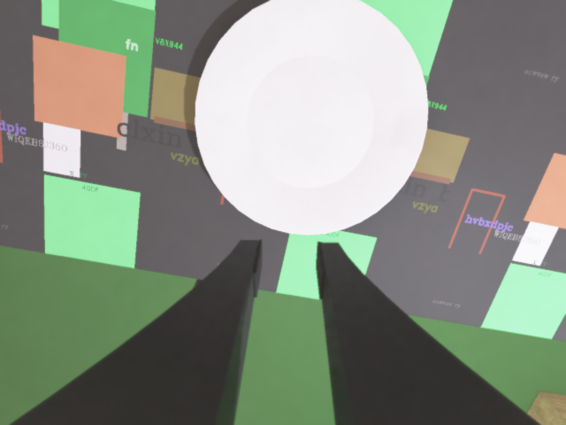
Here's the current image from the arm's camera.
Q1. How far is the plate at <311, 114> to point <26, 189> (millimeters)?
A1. about 328 millimeters

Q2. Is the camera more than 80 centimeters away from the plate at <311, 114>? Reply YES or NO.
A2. NO

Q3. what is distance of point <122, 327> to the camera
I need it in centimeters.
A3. about 125.9 centimeters

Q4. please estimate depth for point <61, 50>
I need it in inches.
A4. about 12.5 inches

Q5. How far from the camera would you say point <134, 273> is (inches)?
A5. about 46.8 inches

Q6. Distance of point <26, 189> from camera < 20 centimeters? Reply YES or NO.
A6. NO

